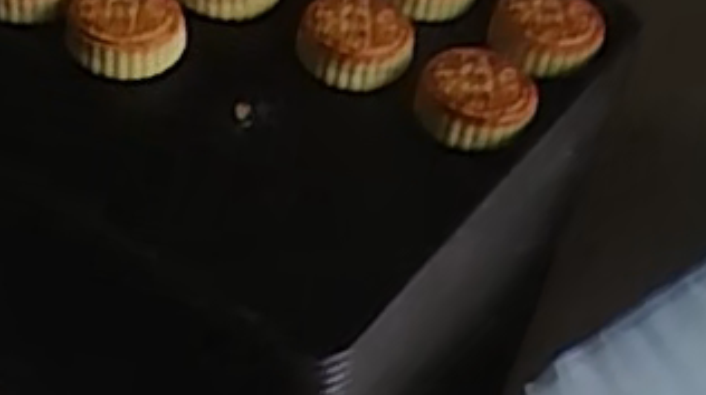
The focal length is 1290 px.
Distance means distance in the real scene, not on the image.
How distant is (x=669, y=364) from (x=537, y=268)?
0.422 feet

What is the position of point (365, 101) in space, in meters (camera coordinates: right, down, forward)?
(0.008, -0.062, 0.837)

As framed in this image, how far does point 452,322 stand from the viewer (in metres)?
0.790

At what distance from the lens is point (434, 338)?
2.551ft

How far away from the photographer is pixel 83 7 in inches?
32.23

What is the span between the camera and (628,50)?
84.4 cm

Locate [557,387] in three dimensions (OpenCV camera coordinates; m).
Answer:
(0.119, 0.111, 0.755)

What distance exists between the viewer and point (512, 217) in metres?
0.794

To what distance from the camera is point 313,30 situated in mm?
840

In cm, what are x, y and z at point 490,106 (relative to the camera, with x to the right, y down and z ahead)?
(8.5, -5.7, 80.8)

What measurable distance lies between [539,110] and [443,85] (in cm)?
6.2

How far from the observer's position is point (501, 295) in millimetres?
834

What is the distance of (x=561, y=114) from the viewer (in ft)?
2.583

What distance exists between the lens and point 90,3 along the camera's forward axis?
0.821m

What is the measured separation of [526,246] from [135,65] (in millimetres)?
277
